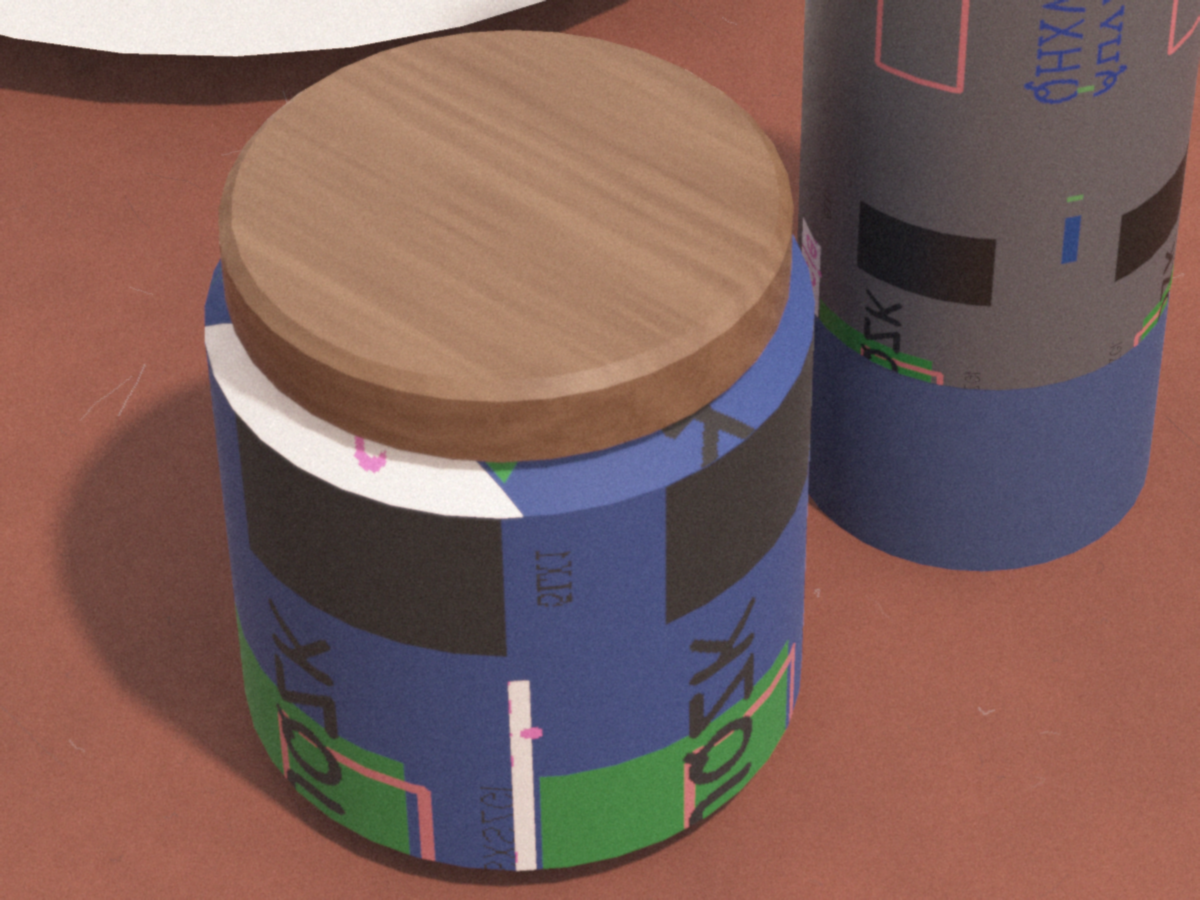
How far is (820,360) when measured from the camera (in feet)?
1.944

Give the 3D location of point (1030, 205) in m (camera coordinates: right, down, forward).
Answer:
(0.064, -0.036, 0.549)

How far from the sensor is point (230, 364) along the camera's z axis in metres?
0.519

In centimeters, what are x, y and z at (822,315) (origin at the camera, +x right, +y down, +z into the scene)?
(3.5, -2.1, 58.5)

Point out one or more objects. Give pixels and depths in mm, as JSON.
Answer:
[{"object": "jar", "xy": [514, 445], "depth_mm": 495}]

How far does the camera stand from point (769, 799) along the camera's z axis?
22.33 inches

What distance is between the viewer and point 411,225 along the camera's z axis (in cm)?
51.3

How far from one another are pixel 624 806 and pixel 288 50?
19.3cm

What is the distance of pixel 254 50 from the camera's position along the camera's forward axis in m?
0.678

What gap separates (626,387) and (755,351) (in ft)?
0.082

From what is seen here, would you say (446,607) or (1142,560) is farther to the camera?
(1142,560)

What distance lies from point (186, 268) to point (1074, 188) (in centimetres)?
18.2

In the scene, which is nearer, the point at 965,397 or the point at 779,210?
the point at 779,210

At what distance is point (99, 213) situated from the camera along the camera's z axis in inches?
26.42

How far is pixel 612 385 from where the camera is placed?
492 mm

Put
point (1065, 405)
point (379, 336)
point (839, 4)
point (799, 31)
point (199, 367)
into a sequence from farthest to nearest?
1. point (799, 31)
2. point (199, 367)
3. point (1065, 405)
4. point (839, 4)
5. point (379, 336)

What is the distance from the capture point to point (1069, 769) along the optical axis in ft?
1.873

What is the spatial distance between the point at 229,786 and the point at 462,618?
74mm
